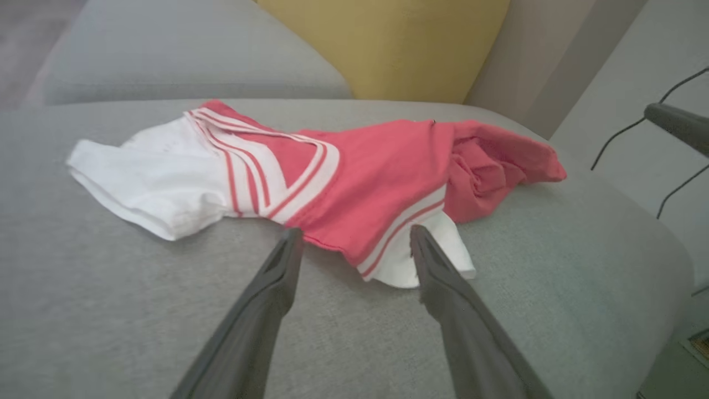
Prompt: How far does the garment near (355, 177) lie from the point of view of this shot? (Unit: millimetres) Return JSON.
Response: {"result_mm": 184}

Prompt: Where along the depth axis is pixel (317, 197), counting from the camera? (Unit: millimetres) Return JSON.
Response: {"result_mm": 181}

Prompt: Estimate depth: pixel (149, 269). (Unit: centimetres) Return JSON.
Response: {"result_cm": 15.7}

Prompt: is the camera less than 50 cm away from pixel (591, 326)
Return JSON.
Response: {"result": true}

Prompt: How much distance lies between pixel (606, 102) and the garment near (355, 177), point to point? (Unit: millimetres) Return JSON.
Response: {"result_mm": 904}

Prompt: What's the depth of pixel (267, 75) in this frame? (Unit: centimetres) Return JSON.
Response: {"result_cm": 52.1}

